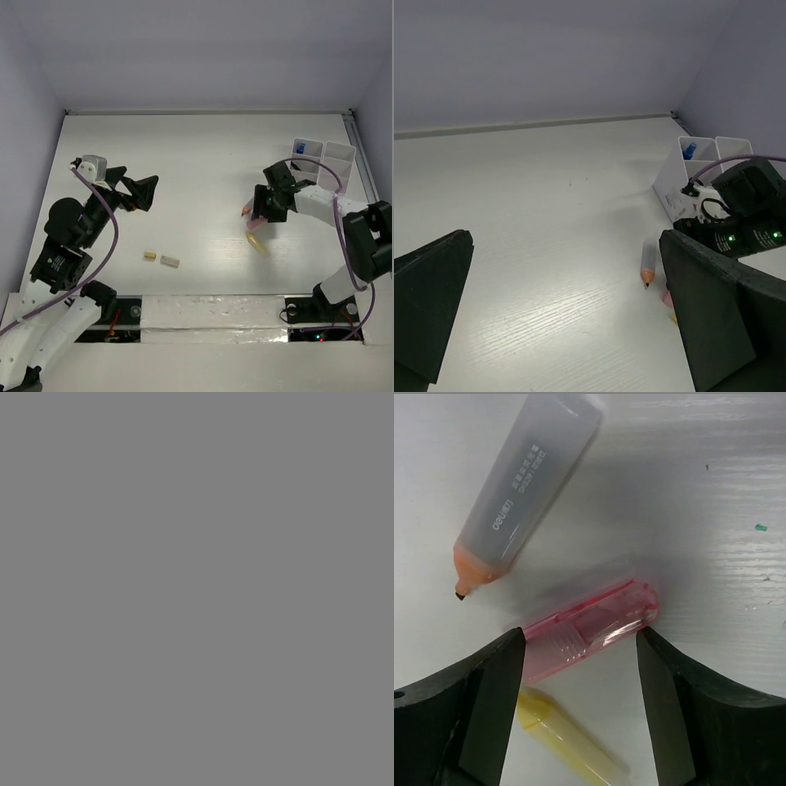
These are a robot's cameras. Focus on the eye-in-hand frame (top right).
axial distance tip to the orange-tipped marker at (x=647, y=266) (millimeters):
183
the orange-tipped marker at (x=647, y=266) horizontal side vs hand:
right
